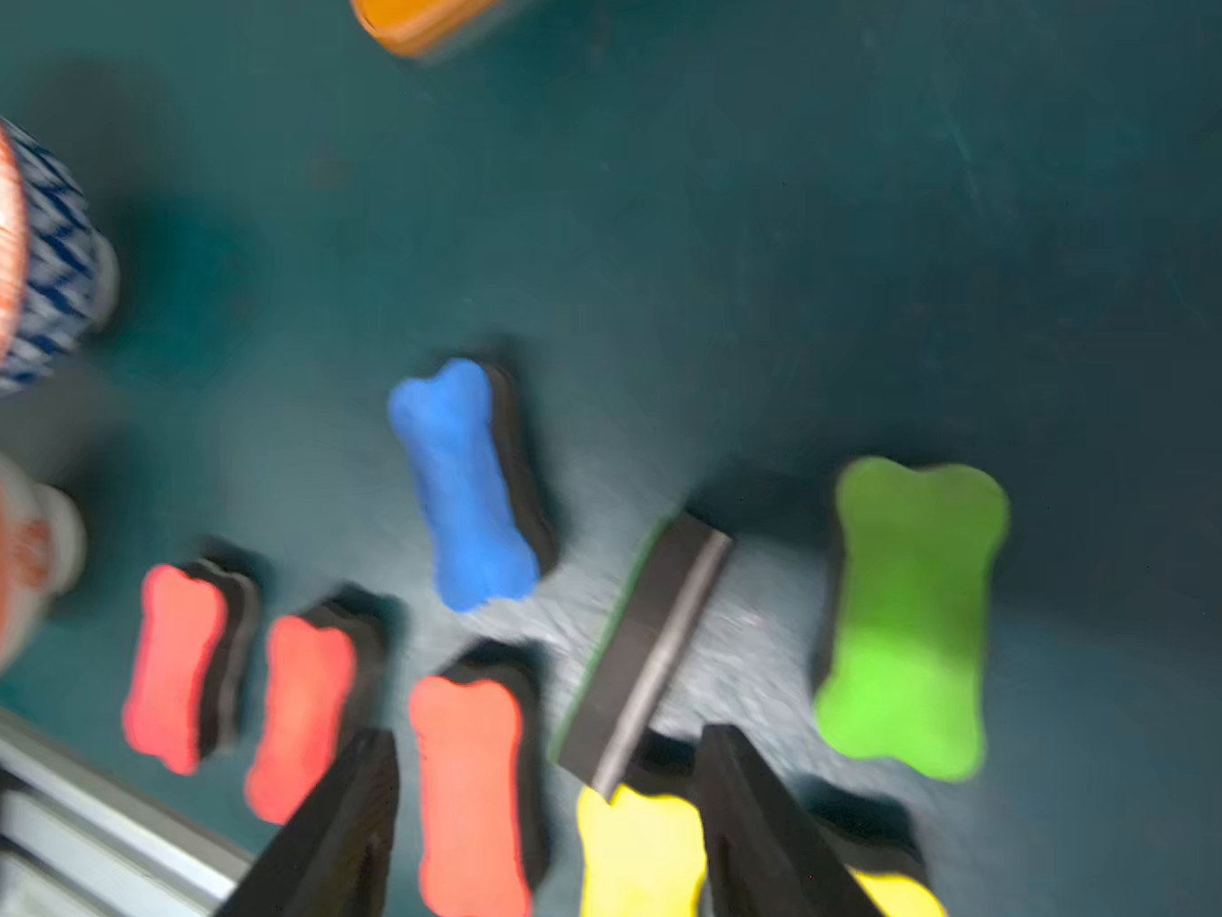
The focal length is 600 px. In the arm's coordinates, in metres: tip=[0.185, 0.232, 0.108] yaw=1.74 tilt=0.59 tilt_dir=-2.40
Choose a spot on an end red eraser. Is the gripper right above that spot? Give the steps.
End red eraser: at (486, 848)
Going straight down, the gripper lands at: (636, 639)
Gap right in the image ≈ -0.047 m
Gap up in the image ≈ -0.068 m
Image right, in the arm's axes = (cos(yaw), sin(yaw)) = (cos(1.74), sin(1.74)) = (-0.168, 0.986)
Image up, in the arm's axes = (-sin(yaw), cos(yaw)) = (-0.986, -0.168)
Move = gap right × image right + gap up × image up = -0.047 × (-0.168, 0.986) + (-0.068) × (-0.986, -0.168) = (0.075, -0.035) m
Goal = tip + move = (0.185, 0.232) + (0.075, -0.035) = (0.260, 0.197) m
Length of the move = √(0.075² + (-0.035)²) = 0.083 m
Lined up (within 0.02 m)? 0.083 ≥ 0.02, so no
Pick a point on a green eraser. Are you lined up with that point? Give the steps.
Green eraser: at (921, 519)
Going straight down, the gripper lands at: (636, 639)
Gap right in the image ≈ 0.069 m
Gap up in the image ≈ 0.033 m
Image right, in the arm's axes = (cos(yaw), sin(yaw)) = (cos(1.74), sin(1.74)) = (-0.168, 0.986)
Image up, in the arm's axes = (-sin(yaw), cos(yaw)) = (-0.986, -0.168)
Move = gap right × image right + gap up × image up = 0.069 × (-0.168, 0.986) + 0.033 × (-0.986, -0.168) = (-0.044, 0.062) m
Goal = tip + move = (0.185, 0.232) + (-0.044, 0.062) = (0.141, 0.294) m
Length of the move = √((-0.044)² + 0.062²) = 0.076 m
Lined up (within 0.02 m)? 0.076 ≥ 0.02, so no
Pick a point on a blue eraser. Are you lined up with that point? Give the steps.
Blue eraser: at (444, 407)
Going straight down, the gripper lands at: (636, 639)
Gap right in the image ≈ -0.060 m
Gap up in the image ≈ 0.060 m
Image right, in the arm's axes = (cos(yaw), sin(yaw)) = (cos(1.74), sin(1.74)) = (-0.168, 0.986)
Image up, in the arm's axes = (-sin(yaw), cos(yaw)) = (-0.986, -0.168)
Move = gap right × image right + gap up × image up = -0.060 × (-0.168, 0.986) + 0.060 × (-0.986, -0.168) = (-0.049, -0.069) m
Goal = tip + move = (0.185, 0.232) + (-0.049, -0.069) = (0.136, 0.163) m
Length of the move = √((-0.049)² + (-0.069)²) = 0.085 m
Lined up (within 0.02 m)? 0.085 ≥ 0.02, so no
